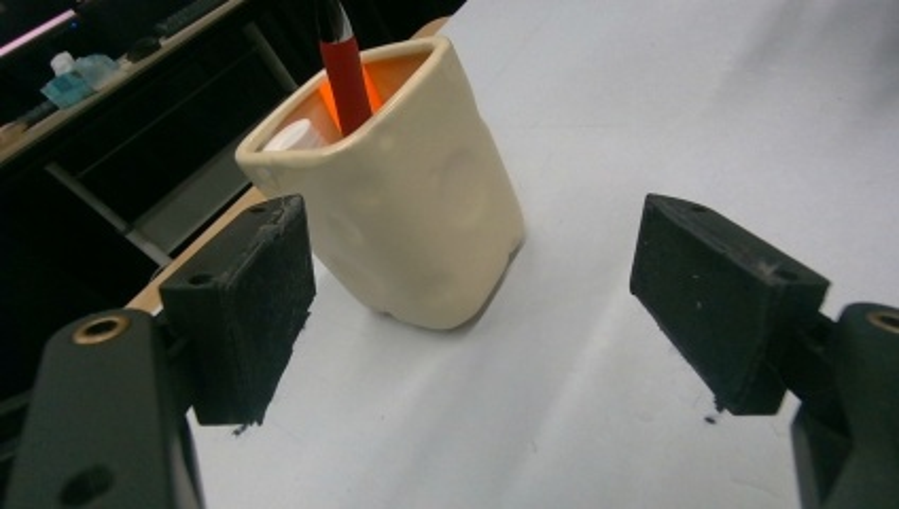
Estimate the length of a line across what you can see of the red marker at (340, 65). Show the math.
Actual size: about 1.1 cm
Edge pixels: (324, 69), (360, 62)
Apparent size = sqrt((360 - 324)^2 + (69 - 62)^2) = 37 px
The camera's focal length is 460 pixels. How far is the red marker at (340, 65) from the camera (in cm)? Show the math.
Depth = focal length * actual size / apparent size = 460 * 1.1 / 37 = 13.7 cm
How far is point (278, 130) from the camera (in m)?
0.202
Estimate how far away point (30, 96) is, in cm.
125.1
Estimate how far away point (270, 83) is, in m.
1.699
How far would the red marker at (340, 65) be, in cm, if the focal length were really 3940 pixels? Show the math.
Depth = focal length * actual size / apparent size = 3940 * 1.1 / 37 = 117.1 cm
